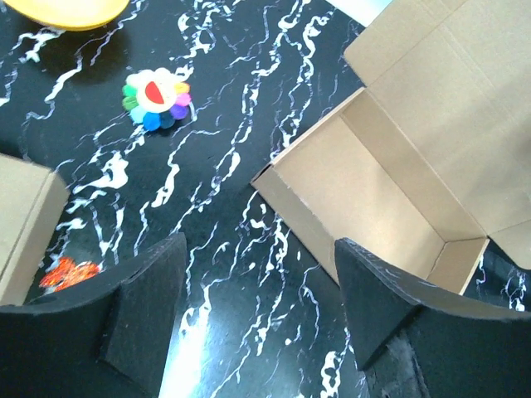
Q: How far are the tips of the gripper jaws from the cardboard seen at 34,194? [centimeters] Tell me briefly.
A: About 20.1 cm.
Q: I need to center on the box seen at 413,170. Shift left or right? Tell me briefly.
A: Hmm, right.
Q: Along the direction of approach, how far does the box seen at 413,170 lie ahead of the tips? [centimeters] Answer in a sentence.
A: That'd be 23.3 cm.
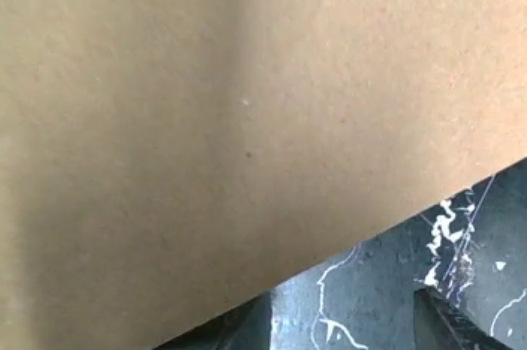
Q: How far are the tips of the gripper jaws from the cardboard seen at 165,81? [centimeters] Tell me briefly.
A: About 8.6 cm.
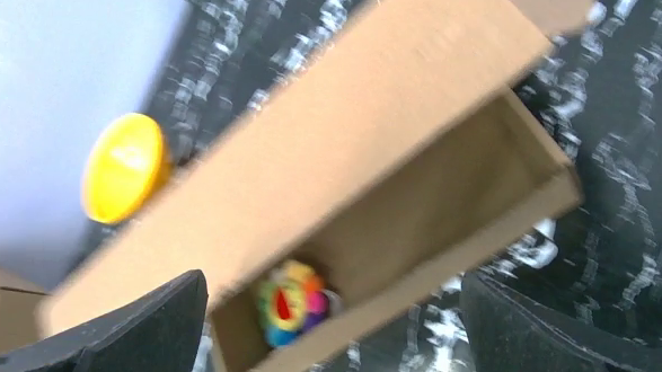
Q: How far are the tips of the gripper jaws from the box seen at 414,170? [centimeters] Tell me briefly.
A: About 20.9 cm.
